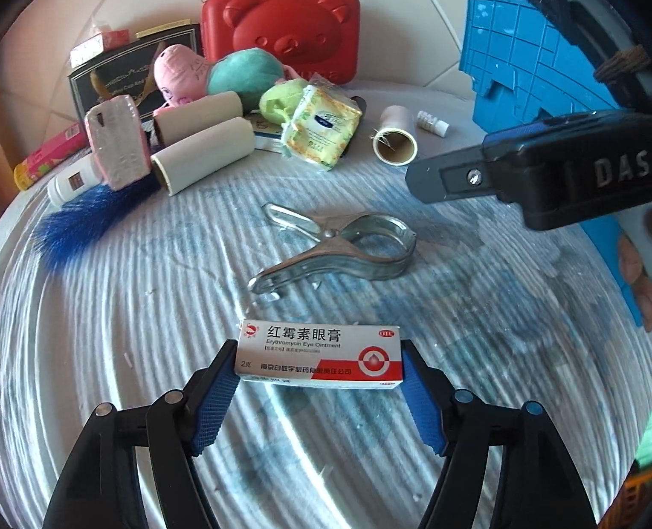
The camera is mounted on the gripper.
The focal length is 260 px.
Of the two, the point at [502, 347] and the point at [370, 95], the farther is the point at [370, 95].
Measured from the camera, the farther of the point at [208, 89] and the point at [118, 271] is the point at [208, 89].
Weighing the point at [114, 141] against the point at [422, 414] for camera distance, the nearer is the point at [422, 414].
